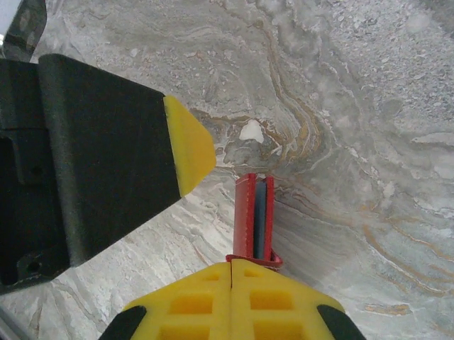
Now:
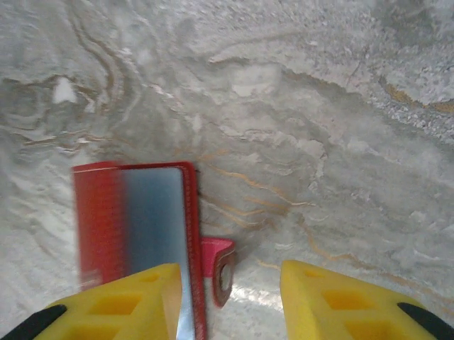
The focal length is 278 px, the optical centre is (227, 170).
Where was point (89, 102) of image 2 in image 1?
[277, 146]
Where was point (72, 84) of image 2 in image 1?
[262, 127]
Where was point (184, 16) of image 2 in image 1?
[393, 97]
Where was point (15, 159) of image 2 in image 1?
hidden
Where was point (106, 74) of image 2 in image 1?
[300, 127]
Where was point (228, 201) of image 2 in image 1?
[410, 263]
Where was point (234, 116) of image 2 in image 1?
[431, 192]
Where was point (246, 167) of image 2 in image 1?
[436, 239]
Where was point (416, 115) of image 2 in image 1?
out of view
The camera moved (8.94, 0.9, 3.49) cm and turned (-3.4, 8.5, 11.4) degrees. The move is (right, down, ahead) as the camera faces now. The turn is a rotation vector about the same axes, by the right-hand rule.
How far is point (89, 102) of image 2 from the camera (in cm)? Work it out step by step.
Same point in image 1: (277, 146)
Lens distortion: small
Corrected for the turn = (277, 146) rotated by (3.4, -8.5, -11.4) degrees = (228, 125)
Shift in x = 228 - 89 = 139 px
Pixels from centre = 228 - 227 = 1 px
Depth = (focal length * move right - pixels from centre * move ahead) / shift = (278 * 8.94 - 1 * 3.49) / 139 = (2485.32 - 3.49) / 139 = 2481.83 / 139 = 17.9 cm
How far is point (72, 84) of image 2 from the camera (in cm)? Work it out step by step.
Same point in image 1: (262, 127)
Lens distortion: small
Corrected for the turn = (262, 127) rotated by (3.4, -8.5, -11.4) degrees = (210, 108)
Shift in x = 210 - 72 = 138 px
Pixels from centre = 210 - 227 = -17 px
Depth = (focal length * move right - pixels from centre * move ahead) / shift = (278 * 8.94 - (-17) * 3.49) / 138 = (2485.32 - (-59.33)) / 138 = 2544.65 / 138 = 18.4 cm
